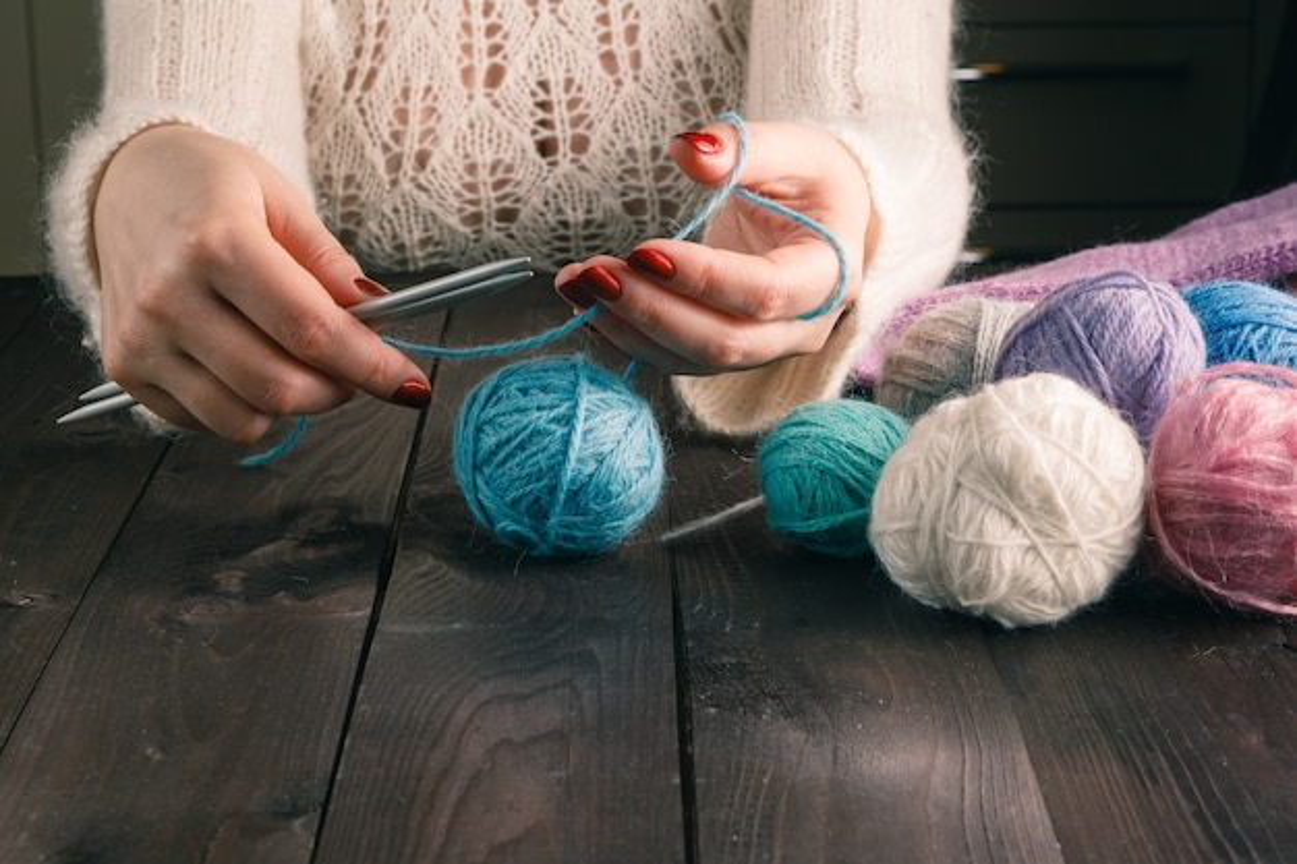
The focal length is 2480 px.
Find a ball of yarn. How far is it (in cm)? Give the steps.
Pixel: (1012, 502)
Opposite edges: (875, 550), (1142, 456)
Size in the image = √((1142 - 875)² + (550 - 456)²) = 283 px
Actual size ≈ 9.8 cm
Depth = focal length · actual size / size in the image = 2480 · 9.8 / 283 = 85.9 cm
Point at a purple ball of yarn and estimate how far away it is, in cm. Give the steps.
Pixel: (1111, 342)
Opposite edges: (1010, 332), (1204, 355)
Size in the image = √((1204 - 1010)² + (355 - 332)²) = 195 px
Actual size ≈ 7.3 cm
Depth = focal length · actual size / size in the image = 2480 · 7.3 / 195 = 92.8 cm
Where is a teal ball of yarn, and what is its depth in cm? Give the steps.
Pixel: (558, 456)
Opposite edges: (460, 415), (659, 498)
Size in the image = √((659 - 460)² + (498 - 415)²) = 216 px
Actual size ≈ 7.8 cm
Depth = focal length · actual size / size in the image = 2480 · 7.8 / 216 = 89.6 cm
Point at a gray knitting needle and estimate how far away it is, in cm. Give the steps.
Pixel: (363, 311)
Opposite edges: (61, 419), (529, 262)
Size in the image = √((529 - 61)² + (419 - 262)²) = 494 px
Actual size ≈ 17.9 cm
Depth = focal length · actual size / size in the image = 2480 · 17.9 / 494 = 89.9 cm
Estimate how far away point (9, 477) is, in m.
1.007
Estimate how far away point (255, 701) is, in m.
0.807
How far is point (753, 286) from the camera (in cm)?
89.9
